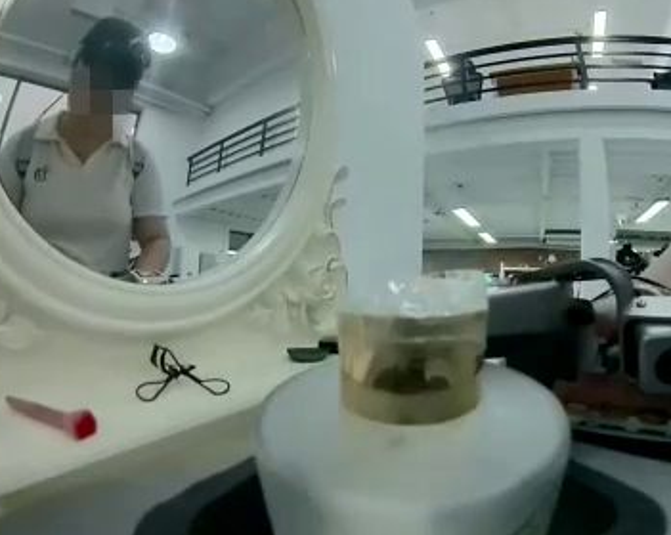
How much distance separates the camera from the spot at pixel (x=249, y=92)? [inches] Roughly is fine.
180 in

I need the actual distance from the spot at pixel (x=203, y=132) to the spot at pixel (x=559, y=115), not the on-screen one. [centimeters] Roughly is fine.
584 cm

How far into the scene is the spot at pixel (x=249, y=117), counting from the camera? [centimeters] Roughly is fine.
454 cm

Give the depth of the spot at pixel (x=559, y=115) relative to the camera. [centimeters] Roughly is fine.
201 cm

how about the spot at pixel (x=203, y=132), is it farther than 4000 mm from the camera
yep

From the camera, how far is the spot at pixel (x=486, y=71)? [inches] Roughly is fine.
108 in

